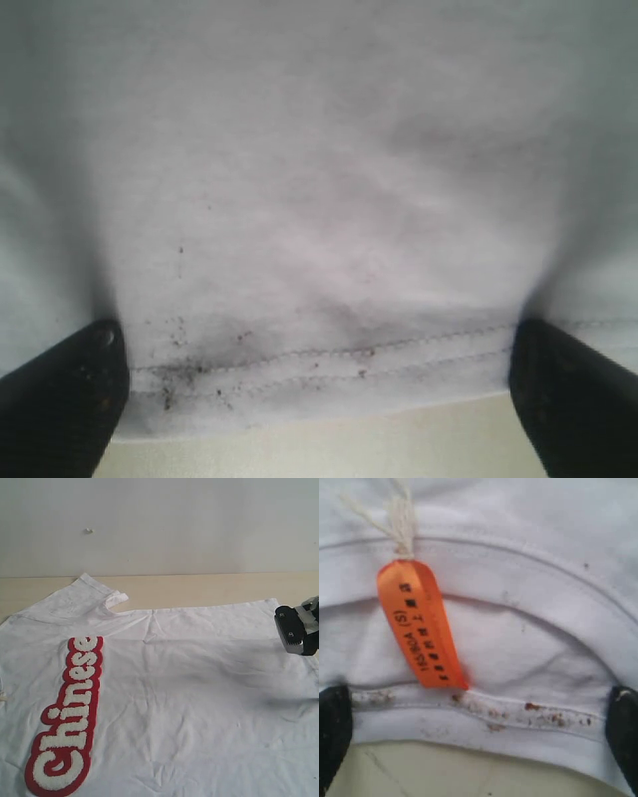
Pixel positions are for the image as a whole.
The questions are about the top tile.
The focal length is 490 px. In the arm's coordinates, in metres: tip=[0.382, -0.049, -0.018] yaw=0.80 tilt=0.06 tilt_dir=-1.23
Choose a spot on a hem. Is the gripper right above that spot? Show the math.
Hem: pixel (342, 372)
Where the gripper would land: (323, 350)
Error right in the image ≈ 0.004 m
Error up in the image ≈ -0.006 m
Image right, in the arm's axes = (cos(yaw), sin(yaw)) = (cos(0.80), sin(0.80)) = (0.697, 0.717)
Image up, in the arm's axes = (-sin(yaw), cos(yaw)) = (-0.717, 0.697)
Move = error right * image right + error up * image up = 0.004 * (0.697, 0.717) + (-0.006) * (-0.717, 0.697) = (0.007, -0.001) m
New position = tip + move = (0.382, -0.049) + (0.007, -0.001) = (0.389, -0.050) m
Length of the move = sqrt(0.007^2 + (-0.001)^2) = 0.007 m
Lined up (within 0.02 m)? 0.007 < 0.02, so yes
